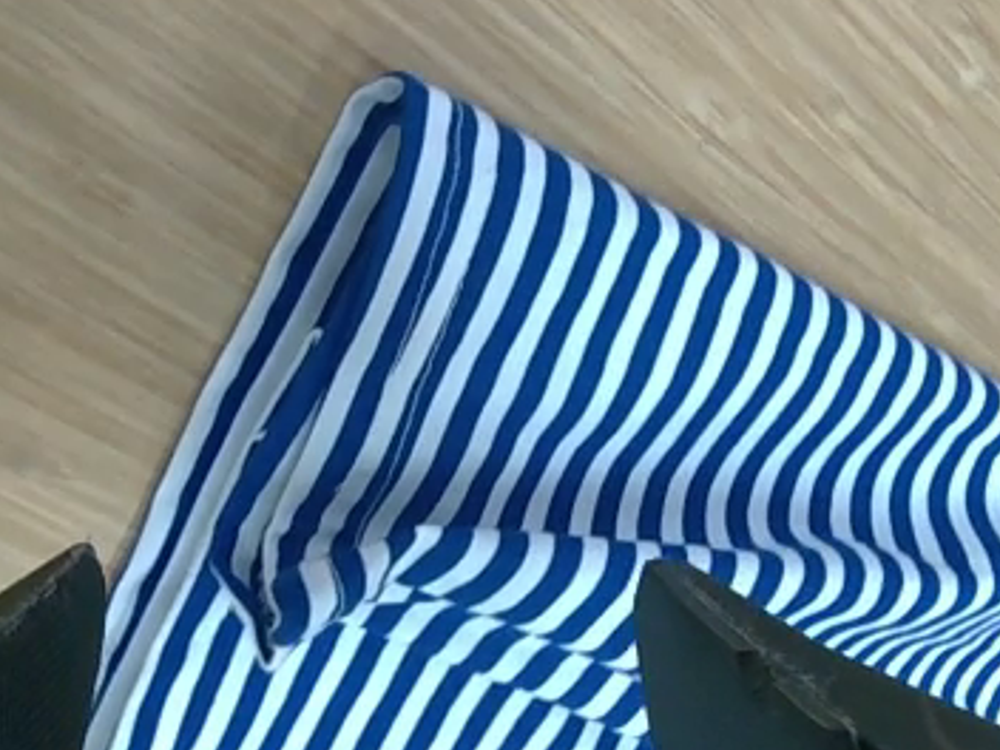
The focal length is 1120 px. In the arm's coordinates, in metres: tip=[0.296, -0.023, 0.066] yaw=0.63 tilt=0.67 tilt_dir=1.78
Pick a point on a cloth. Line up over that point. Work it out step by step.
Cloth: pixel (504, 384)
Where the gripper would land: (291, 473)
Gap right in the picture ≈ 0.039 m
Gap up in the picture ≈ 0.013 m
Picture right, in the arm's axes = (cos(yaw), sin(yaw)) = (cos(0.63), sin(0.63)) = (0.808, 0.589)
Picture up, in the arm's axes = (-sin(yaw), cos(yaw)) = (-0.589, 0.808)
Move = gap right · picture right + gap up · picture up = 0.039 · (0.808, 0.589) + 0.013 · (-0.589, 0.808) = (0.024, 0.033) m
Target = tip + move = (0.296, -0.023) + (0.024, 0.033) = (0.320, 0.010) m
Length of the move = √(0.024² + 0.033²) = 0.041 m
Lined up before moving (within 0.02 m)? 0.041 ≥ 0.02, so no
